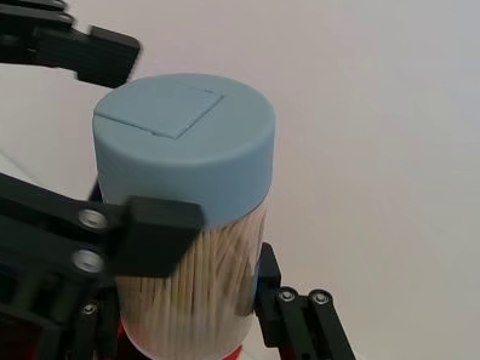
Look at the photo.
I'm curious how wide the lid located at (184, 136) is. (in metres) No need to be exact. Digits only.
0.04

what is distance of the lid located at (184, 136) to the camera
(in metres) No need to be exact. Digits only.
0.11

